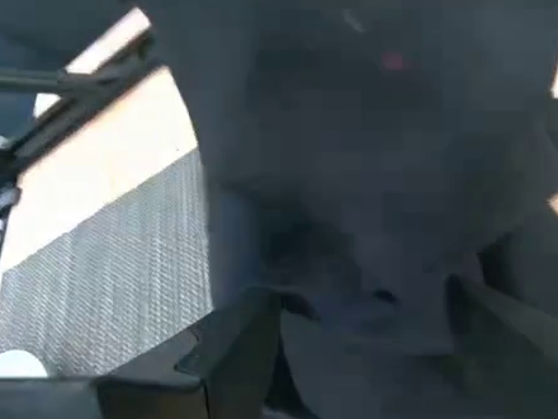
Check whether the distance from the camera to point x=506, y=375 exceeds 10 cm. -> no
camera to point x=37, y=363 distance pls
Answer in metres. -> 0.399
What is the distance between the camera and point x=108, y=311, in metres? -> 0.408
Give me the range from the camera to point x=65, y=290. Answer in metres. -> 0.469
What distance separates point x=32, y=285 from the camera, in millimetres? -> 517
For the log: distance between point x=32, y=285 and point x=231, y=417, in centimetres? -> 53.3
